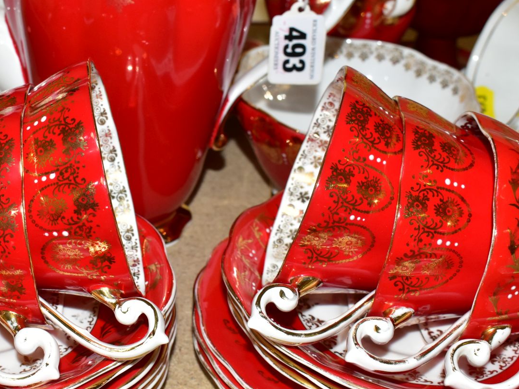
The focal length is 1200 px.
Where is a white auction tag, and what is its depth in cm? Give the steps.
Position in the image: (297, 48)
Edges: (292, 83), (297, 4)
Apparent span = √((297 − 292)² + (83 − 4)²) = 79 px
Physical span ≈ 3.2 cm
Distance from the camera = focal length × physical span / apparent span = 1200 × 3.2 / 79 = 48.6 cm
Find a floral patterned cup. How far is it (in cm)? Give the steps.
Position in the image: (336, 207)
Edges: (292, 343), (371, 82)
Apparent span = √((371 − 292)² + (343 − 82)²) = 273 px
Physical span ≈ 8.9 cm
Distance from the camera = focal length × physical span / apparent span = 1200 × 8.9 / 273 = 39.1 cm
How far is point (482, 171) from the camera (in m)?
0.39
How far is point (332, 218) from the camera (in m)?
0.39
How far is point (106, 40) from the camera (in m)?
0.42
